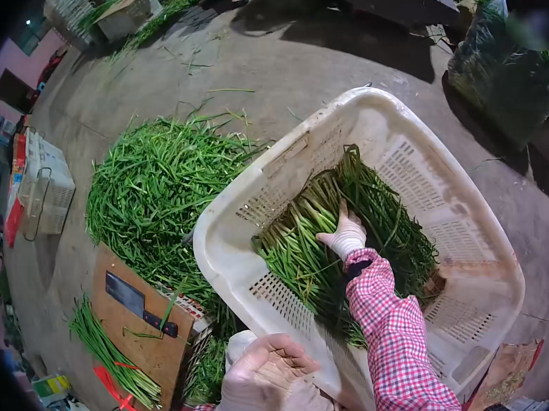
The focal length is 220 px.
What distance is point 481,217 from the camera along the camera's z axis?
0.922 ft

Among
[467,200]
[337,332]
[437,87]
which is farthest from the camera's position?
[437,87]

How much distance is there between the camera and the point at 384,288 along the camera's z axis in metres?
0.338

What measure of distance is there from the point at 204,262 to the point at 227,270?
47mm

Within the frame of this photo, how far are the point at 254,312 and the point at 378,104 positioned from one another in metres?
0.431

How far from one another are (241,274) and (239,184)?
0.173 meters

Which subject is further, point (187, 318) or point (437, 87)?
point (437, 87)

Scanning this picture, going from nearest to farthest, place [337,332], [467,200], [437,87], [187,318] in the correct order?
[467,200], [187,318], [337,332], [437,87]

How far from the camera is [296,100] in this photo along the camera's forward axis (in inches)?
29.70

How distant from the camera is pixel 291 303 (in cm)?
50.9

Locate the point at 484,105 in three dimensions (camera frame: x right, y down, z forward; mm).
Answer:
(931, -450, 524)

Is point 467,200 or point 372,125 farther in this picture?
point 372,125

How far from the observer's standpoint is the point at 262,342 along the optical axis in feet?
0.715

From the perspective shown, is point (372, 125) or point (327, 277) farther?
point (327, 277)

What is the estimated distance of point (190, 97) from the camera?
0.860m

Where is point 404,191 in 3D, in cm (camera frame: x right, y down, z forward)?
(35.5, -3.7, 51.4)

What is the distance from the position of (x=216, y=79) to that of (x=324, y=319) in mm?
1052

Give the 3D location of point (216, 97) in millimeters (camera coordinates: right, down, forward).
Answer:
(-260, -465, 826)

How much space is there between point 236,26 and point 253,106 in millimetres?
692

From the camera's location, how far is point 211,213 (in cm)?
33.9

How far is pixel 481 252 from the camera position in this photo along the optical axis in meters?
0.328

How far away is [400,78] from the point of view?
0.733m

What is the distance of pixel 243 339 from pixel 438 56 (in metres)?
1.476
